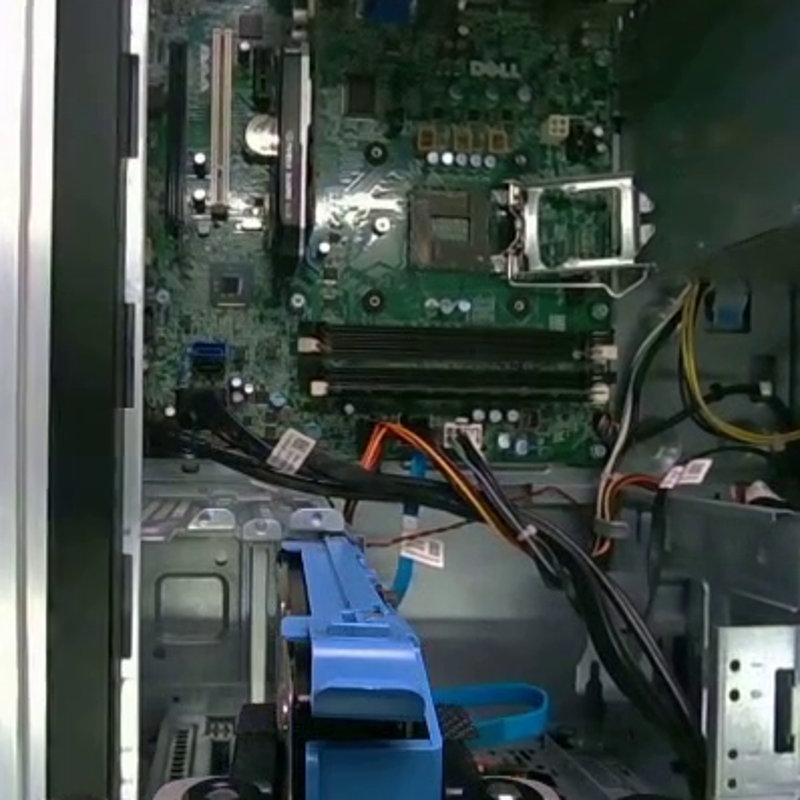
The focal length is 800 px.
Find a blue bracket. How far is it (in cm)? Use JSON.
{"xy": [374, 790], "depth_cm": 11.6}
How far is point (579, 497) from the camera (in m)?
0.42
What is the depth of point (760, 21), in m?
0.31
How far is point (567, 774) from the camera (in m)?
0.38
